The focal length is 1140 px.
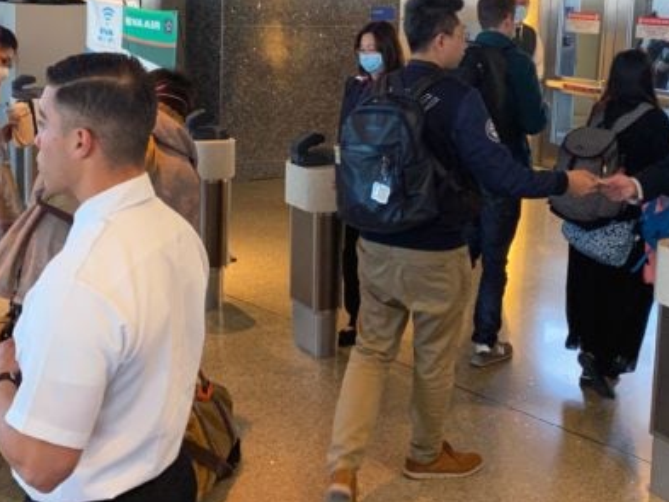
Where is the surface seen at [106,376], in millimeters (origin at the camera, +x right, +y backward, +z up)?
(-343, -1742, -189)

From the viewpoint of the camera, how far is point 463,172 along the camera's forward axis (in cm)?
367

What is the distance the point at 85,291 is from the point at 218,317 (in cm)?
431

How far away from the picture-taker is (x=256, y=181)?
9.88 meters

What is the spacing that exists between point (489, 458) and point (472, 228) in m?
1.35

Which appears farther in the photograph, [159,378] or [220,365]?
[220,365]

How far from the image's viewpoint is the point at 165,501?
1970 millimetres

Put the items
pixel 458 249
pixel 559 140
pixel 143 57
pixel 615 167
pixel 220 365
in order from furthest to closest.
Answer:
1. pixel 559 140
2. pixel 143 57
3. pixel 220 365
4. pixel 615 167
5. pixel 458 249

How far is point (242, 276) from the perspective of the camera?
22.4ft

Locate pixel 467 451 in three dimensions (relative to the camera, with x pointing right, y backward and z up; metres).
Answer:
(0.50, -4.36, -0.76)

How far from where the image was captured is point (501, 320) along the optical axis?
555 cm

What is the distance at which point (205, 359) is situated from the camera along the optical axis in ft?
17.4

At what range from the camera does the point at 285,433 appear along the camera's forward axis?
14.8ft

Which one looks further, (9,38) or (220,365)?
(220,365)

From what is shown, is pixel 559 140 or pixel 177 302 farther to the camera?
pixel 559 140

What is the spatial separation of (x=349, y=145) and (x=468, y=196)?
1.37ft

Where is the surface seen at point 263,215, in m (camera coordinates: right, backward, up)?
(-0.53, -8.54, 0.27)

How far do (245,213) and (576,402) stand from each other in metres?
4.16

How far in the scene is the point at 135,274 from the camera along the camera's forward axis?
177 centimetres

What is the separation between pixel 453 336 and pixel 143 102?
83.0 inches

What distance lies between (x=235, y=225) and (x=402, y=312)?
453cm

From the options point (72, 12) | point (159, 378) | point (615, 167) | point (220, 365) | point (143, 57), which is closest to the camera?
point (159, 378)

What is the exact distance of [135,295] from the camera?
1762 millimetres
